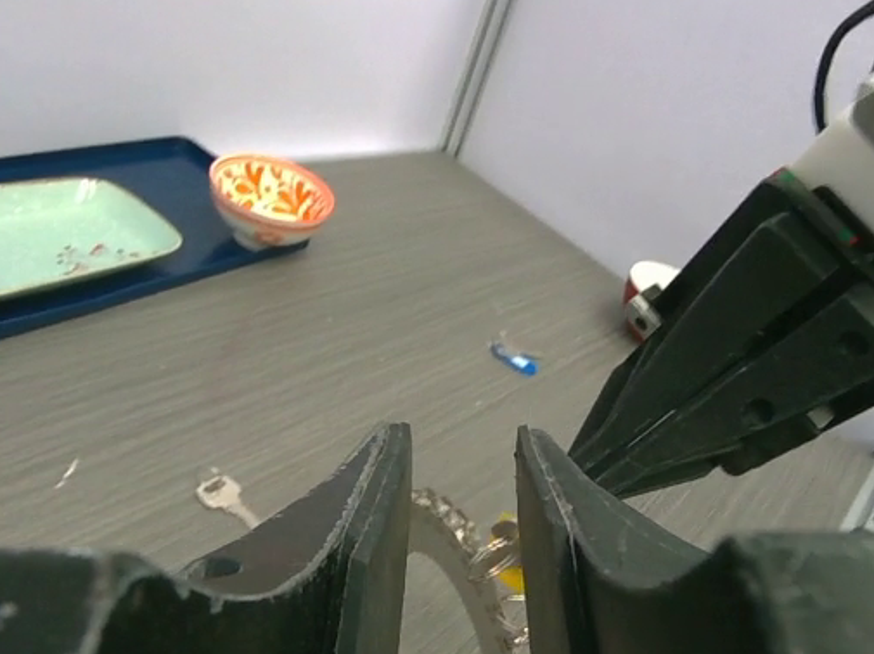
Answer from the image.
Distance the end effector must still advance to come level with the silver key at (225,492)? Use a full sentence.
The silver key at (225,492) lies ahead of the gripper tips, along the gripper axis, by 12.6 centimetres.
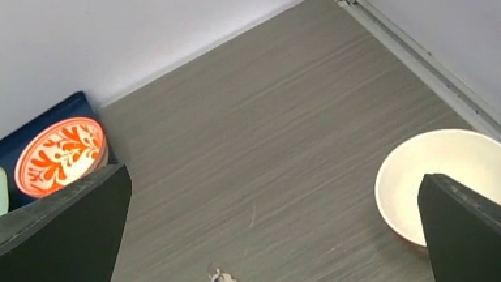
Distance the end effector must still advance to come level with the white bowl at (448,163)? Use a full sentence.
The white bowl at (448,163) lies ahead of the gripper tips, along the gripper axis, by 17.6 centimetres.
